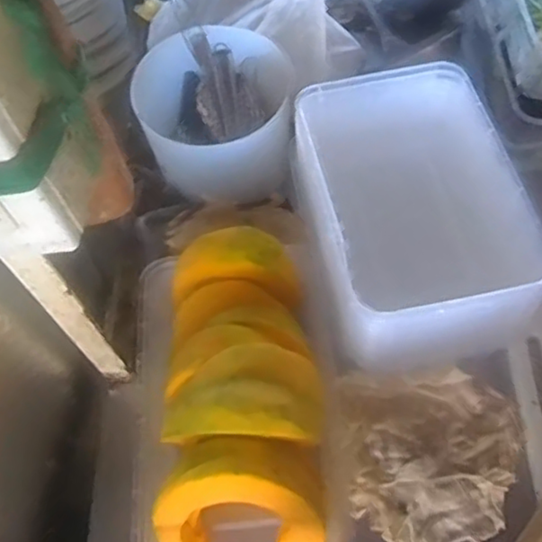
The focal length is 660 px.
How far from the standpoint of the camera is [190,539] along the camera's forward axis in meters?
0.523

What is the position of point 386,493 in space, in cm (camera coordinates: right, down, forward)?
(9.4, 18.2, 54.8)

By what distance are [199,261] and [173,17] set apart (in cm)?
36.5

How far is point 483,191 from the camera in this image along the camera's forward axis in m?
0.596

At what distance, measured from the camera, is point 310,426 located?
48.2cm

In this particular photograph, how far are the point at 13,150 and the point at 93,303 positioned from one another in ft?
1.327

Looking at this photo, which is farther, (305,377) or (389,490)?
(389,490)

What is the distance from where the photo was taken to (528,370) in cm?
58.1

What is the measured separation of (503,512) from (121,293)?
39.1cm

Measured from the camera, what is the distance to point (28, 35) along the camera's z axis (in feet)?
0.714

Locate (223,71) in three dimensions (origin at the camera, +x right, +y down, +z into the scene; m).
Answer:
(-0.049, -0.203, 0.660)

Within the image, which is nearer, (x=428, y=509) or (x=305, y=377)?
(x=305, y=377)

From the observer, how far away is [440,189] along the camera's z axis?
58.7 centimetres

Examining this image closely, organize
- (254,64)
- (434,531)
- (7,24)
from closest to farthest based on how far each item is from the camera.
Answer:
(7,24) → (434,531) → (254,64)

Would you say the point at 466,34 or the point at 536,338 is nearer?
the point at 536,338

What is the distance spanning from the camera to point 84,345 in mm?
548

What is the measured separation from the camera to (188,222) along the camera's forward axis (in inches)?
25.34

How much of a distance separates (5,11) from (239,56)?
18.29 inches

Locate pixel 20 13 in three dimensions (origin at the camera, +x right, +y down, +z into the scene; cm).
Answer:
(-8.2, -8.4, 21.2)

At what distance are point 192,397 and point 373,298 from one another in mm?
151

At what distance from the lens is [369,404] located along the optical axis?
22.87 inches

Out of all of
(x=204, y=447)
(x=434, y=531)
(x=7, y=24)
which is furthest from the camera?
(x=434, y=531)

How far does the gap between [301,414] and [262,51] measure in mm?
363
